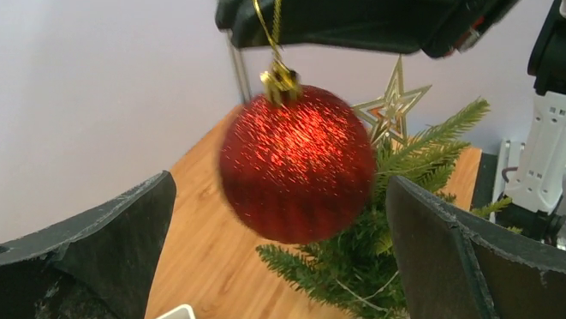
**Question:** Is a leftward move in the image the correct choice for getting from the gold star located at (x=384, y=111) to the red glitter ball located at (x=296, y=153)?
**Answer:** Yes.

**Question:** Would the gold star located at (x=384, y=111) have to shift right in the image to move horizontally toward the red glitter ball located at (x=296, y=153)?
**Answer:** No.

**Question:** If the camera's far clipping plane were pulled steadily inward, which of the gold star located at (x=384, y=111) or the red glitter ball located at (x=296, y=153) would get clipped first?
**Answer:** The gold star.

**Question:** If the red glitter ball located at (x=296, y=153) gets picked up only if it is not closer to the camera than the gold star located at (x=384, y=111), does the red glitter ball located at (x=296, y=153) get picked up?
**Answer:** No.

